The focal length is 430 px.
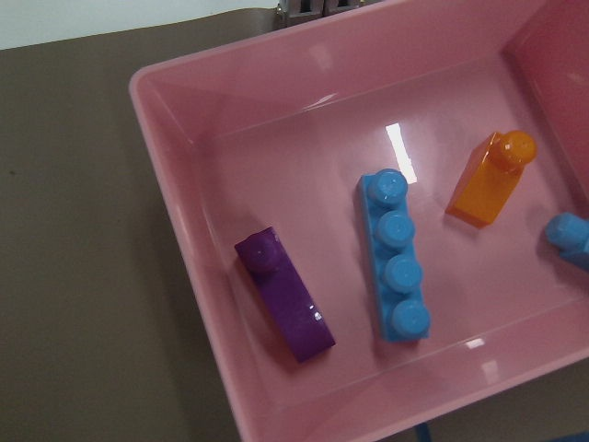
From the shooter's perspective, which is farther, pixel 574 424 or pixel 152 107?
pixel 574 424

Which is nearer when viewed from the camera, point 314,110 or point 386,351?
point 386,351

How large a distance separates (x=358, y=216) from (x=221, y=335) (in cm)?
16.1

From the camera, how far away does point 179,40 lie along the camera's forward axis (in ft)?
1.245

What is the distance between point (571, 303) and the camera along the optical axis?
0.334m

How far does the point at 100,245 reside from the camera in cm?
34.2

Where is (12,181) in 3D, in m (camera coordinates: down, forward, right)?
(-0.034, 0.351, -0.232)

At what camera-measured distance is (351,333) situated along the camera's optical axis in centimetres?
32.8

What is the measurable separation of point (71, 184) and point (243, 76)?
0.172 m

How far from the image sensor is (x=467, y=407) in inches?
12.60

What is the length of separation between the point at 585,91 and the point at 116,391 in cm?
42.6

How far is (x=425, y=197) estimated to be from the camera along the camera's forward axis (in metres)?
0.352

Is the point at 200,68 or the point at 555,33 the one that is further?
the point at 555,33

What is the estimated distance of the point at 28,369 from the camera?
1.056 feet

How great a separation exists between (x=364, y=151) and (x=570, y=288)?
0.196m

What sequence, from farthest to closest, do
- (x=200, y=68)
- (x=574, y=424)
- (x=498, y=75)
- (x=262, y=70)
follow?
(x=498, y=75)
(x=574, y=424)
(x=262, y=70)
(x=200, y=68)

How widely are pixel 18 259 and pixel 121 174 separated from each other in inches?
4.08

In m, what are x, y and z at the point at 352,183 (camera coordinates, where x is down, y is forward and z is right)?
(-0.033, 0.353, 0.047)

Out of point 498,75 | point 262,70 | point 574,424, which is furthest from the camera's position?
point 498,75

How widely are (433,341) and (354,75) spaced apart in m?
0.218

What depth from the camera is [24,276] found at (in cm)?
33.6

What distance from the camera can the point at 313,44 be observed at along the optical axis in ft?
0.955

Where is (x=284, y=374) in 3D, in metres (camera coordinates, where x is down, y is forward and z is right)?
(0.113, 0.321, -0.008)
